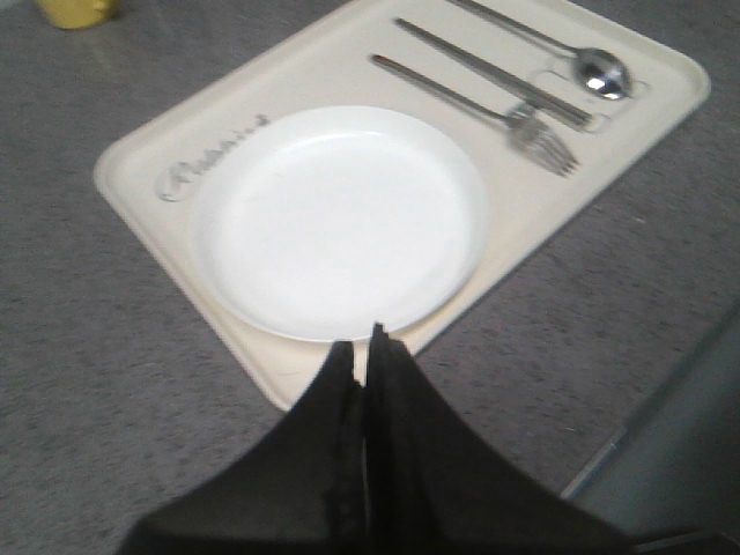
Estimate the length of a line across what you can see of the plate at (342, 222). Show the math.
Real span ≈ 18.6 cm
Edge pixels: (190, 223), (489, 223)
Span in pixels = 489 − 190 = 299 px
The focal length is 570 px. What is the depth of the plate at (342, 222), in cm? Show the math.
Distance = focal length × real span ÷ span in pixels = 570 × 18.6 ÷ 299 = 35.5 cm
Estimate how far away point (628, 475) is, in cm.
27.0
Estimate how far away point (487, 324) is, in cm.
32.0
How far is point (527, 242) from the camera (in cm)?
34.6
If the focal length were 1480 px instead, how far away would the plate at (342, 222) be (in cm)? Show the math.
Distance = focal length × real span ÷ span in pixels = 1480 × 18.6 ÷ 299 = 92.1 cm
